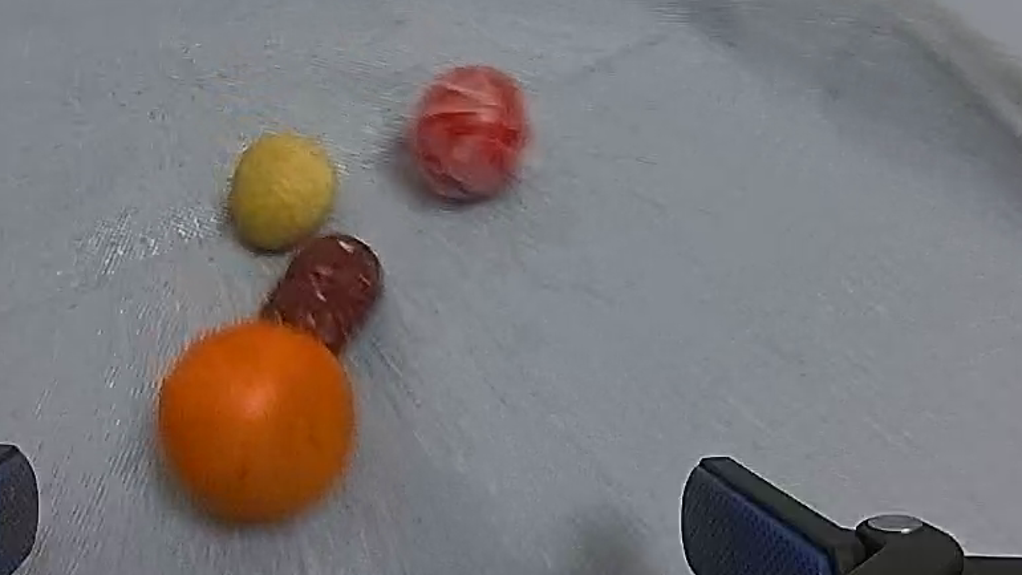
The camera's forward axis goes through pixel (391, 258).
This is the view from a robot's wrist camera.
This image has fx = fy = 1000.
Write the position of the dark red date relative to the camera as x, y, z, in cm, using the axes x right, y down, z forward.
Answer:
(-0.8, 1.3, 20.4)
